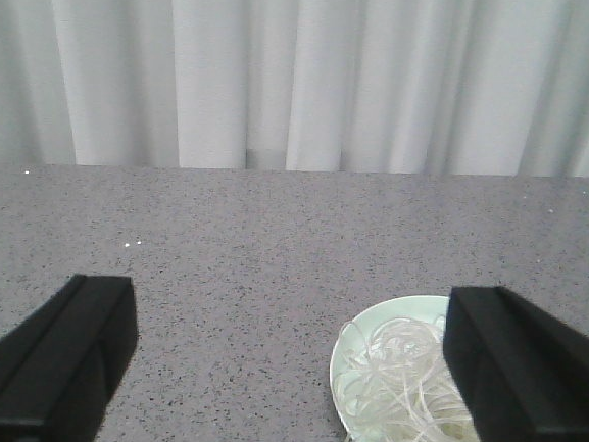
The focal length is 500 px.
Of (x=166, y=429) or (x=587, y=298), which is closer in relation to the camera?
(x=166, y=429)

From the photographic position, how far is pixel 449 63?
25.27 inches

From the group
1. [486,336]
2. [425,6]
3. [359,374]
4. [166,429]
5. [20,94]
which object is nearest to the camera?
[486,336]

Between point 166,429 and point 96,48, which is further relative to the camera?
point 96,48

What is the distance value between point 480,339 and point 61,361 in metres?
0.069

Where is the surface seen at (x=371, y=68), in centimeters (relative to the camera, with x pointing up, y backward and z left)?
(19.7, -64.2, -9.9)

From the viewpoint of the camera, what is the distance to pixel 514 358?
0.274ft

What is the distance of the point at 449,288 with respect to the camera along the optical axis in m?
0.469

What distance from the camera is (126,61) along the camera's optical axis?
2.028 feet

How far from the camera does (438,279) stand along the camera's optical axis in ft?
1.578

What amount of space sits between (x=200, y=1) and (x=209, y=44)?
0.048m

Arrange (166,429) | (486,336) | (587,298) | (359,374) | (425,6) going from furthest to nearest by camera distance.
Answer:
(425,6)
(587,298)
(359,374)
(166,429)
(486,336)

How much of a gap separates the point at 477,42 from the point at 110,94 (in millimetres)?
470

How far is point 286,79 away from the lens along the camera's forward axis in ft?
2.049

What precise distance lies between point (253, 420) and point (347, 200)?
12.82 inches

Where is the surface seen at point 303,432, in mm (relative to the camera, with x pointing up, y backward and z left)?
(-138, -335, -6)

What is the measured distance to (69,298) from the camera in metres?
0.095

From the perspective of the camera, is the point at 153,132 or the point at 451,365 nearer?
the point at 451,365

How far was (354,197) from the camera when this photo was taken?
0.620 meters

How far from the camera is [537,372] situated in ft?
0.265

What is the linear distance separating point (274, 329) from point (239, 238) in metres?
0.140

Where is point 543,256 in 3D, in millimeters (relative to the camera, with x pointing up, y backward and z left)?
(-37, -522, -258)

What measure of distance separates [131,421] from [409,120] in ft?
1.577
